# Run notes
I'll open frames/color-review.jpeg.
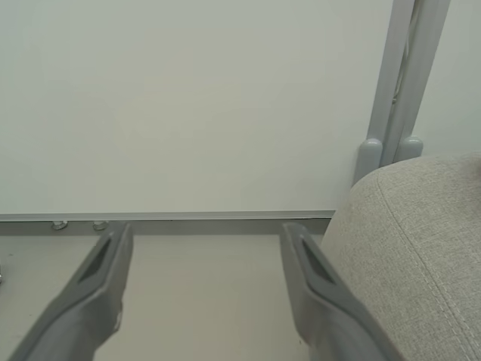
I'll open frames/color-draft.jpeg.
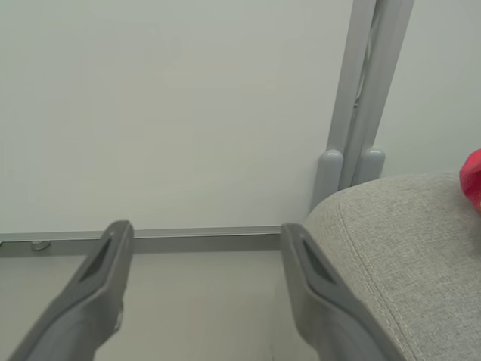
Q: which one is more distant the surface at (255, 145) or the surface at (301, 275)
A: the surface at (255, 145)
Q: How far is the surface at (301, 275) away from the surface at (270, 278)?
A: 58.9 cm
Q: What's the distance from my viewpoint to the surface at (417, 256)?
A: 26.6 cm
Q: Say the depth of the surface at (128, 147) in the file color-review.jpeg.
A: 65.8 cm
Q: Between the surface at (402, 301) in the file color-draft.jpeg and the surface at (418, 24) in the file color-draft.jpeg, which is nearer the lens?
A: the surface at (402, 301) in the file color-draft.jpeg
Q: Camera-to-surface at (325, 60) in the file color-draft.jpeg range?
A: 53.7 cm
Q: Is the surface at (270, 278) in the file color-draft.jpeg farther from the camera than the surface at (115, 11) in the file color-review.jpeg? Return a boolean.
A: true
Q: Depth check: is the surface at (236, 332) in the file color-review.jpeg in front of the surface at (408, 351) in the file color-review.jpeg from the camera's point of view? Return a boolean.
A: false
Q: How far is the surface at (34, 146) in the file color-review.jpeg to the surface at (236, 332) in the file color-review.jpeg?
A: 48.7 cm
